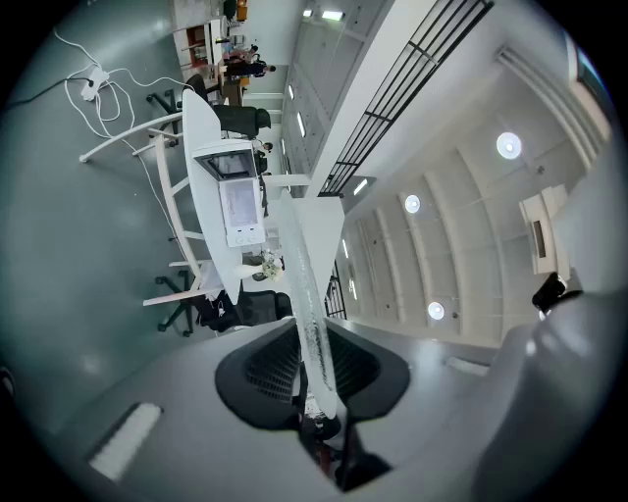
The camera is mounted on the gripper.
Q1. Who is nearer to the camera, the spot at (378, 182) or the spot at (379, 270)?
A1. It's the spot at (378, 182).

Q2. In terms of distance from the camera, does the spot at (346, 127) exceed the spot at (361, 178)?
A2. no

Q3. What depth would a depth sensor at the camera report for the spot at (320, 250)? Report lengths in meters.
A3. Depth: 3.9 metres.

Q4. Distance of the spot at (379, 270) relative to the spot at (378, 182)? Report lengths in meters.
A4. 3.1 metres or so.

